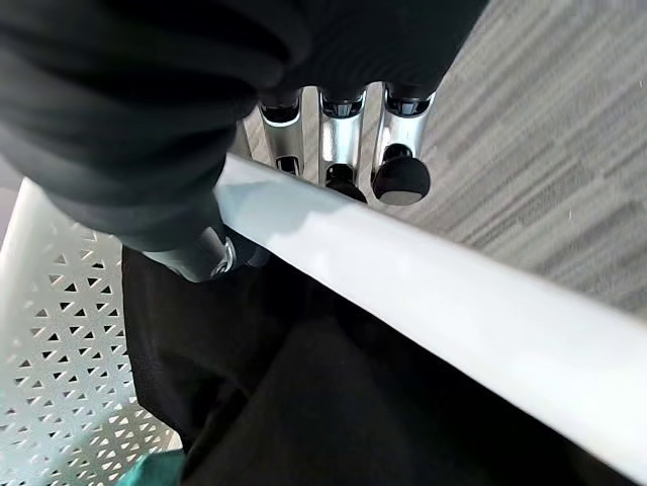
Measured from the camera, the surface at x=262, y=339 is 10.8 centimeters away.
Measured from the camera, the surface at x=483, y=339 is 6.8 centimeters away.
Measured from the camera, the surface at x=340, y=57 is 6.4 centimeters away.
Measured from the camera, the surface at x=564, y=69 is 64.1 centimeters away.
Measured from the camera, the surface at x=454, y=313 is 7.1 centimeters away.
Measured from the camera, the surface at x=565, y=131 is 62.5 centimeters away.
